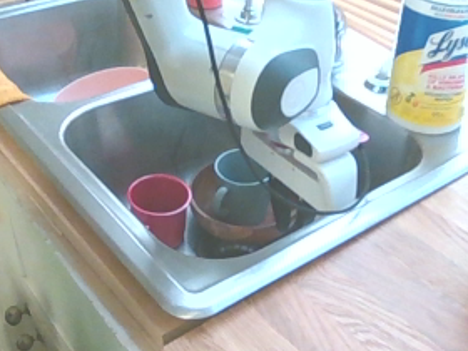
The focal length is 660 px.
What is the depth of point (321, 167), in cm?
74.5
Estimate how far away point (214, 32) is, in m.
0.698
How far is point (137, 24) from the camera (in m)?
0.658
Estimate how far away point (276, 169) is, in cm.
85.0
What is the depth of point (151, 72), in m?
0.714
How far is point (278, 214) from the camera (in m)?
0.902
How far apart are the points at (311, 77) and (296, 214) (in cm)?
23.3
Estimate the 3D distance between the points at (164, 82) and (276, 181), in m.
0.239
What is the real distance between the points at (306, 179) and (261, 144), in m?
0.098
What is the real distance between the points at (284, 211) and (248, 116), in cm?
26.4
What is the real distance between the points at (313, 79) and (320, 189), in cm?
14.8
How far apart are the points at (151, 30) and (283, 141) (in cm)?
21.0
